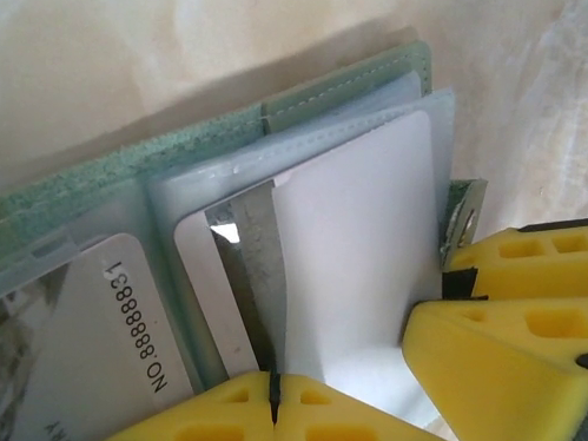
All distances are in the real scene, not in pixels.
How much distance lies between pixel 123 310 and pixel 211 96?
38 millimetres

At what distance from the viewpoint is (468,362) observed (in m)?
0.092

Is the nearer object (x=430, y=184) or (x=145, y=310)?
(x=145, y=310)

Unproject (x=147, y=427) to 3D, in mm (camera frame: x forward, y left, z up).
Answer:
(67, 22, -31)

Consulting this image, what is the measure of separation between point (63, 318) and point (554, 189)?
0.789 ft

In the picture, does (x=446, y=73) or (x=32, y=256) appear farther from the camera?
(x=446, y=73)

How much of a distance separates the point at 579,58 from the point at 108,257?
0.770 feet

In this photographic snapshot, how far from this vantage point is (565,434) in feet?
0.259

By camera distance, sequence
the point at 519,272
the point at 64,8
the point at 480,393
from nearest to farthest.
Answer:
the point at 64,8 < the point at 480,393 < the point at 519,272

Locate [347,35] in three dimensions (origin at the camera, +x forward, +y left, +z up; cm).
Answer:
(10.0, -1.1, 3.9)

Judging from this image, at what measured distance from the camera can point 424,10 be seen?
4.71 inches

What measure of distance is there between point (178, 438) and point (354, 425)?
26 mm

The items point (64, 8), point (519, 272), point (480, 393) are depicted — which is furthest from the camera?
point (519, 272)

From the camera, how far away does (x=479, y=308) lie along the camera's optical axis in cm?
9.9

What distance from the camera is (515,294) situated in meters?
0.116

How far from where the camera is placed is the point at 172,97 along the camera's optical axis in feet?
0.240

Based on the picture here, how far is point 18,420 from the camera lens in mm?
59

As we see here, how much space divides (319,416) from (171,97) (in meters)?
0.055

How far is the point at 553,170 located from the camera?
0.749ft

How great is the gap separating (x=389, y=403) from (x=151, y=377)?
0.071 m

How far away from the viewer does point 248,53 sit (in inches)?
3.24

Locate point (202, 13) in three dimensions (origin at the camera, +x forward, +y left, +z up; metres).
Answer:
(0.074, 0.015, 0.033)

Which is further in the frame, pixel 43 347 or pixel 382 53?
pixel 382 53
